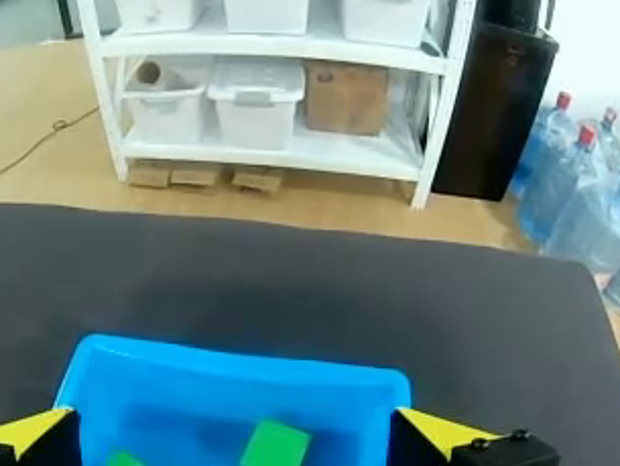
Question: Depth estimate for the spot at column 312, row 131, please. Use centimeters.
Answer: 152.2 centimeters

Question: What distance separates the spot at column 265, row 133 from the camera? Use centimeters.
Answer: 139.3 centimeters

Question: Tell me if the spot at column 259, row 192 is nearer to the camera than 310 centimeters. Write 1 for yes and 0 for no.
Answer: 1

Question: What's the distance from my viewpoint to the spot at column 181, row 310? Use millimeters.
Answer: 300 millimeters

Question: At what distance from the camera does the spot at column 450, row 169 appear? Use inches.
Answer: 58.4 inches

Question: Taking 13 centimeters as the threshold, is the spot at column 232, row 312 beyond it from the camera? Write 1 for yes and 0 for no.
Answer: 1

